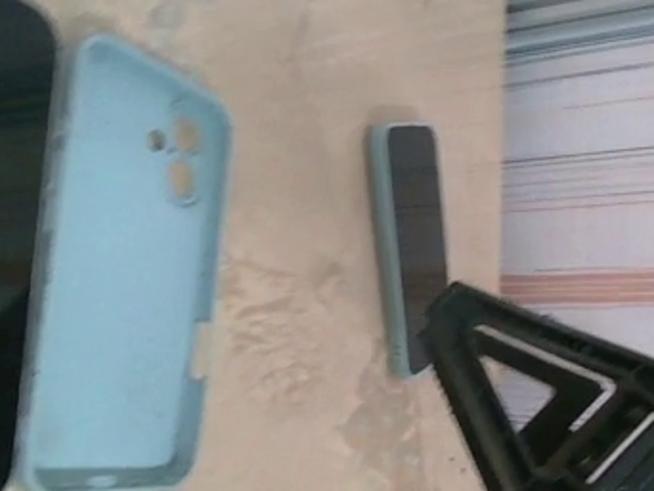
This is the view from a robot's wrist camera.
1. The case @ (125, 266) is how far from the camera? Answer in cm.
26.7
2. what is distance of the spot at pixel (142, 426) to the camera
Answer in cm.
26.9
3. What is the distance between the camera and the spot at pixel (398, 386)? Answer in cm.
44.4
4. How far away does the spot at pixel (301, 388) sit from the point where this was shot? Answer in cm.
35.7
